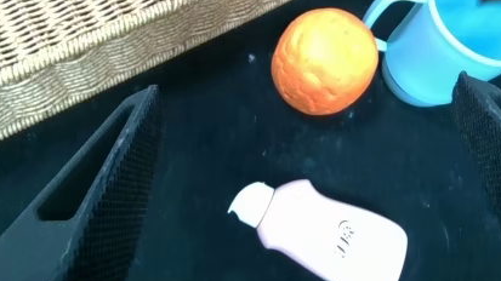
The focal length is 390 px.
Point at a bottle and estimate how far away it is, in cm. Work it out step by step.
Location: (339, 239)
Edge pixels: (244, 188), (399, 273)
Apparent size = √((399 − 244)² + (273 − 188)²) = 177 px
Actual size ≈ 11.2 cm
Depth = focal length × actual size ÷ apparent size = 390 × 11.2 ÷ 177 = 24.7 cm
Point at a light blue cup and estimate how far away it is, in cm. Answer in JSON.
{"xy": [431, 41], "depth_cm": 25.2}
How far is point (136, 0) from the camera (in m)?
0.306
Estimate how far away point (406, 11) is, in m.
0.361
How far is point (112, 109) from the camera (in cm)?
28.0
